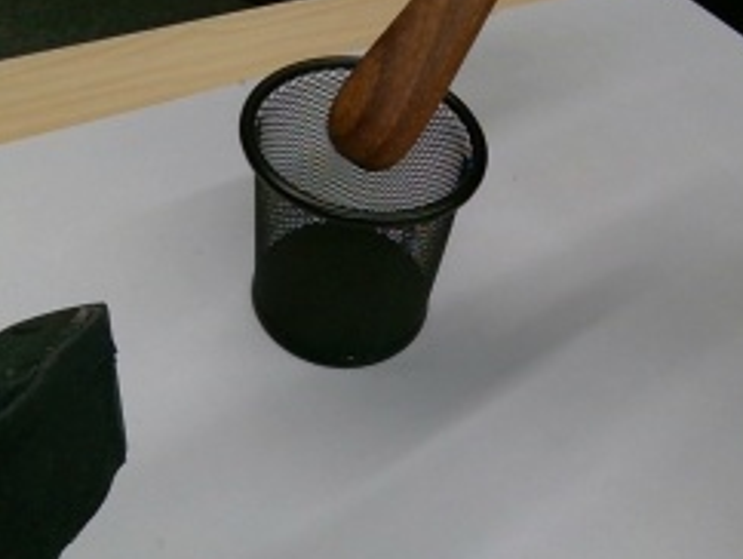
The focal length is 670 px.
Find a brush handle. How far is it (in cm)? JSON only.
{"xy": [394, 87], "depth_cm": 20.3}
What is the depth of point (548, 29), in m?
0.485
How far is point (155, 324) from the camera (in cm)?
29.4
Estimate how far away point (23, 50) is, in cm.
132.8
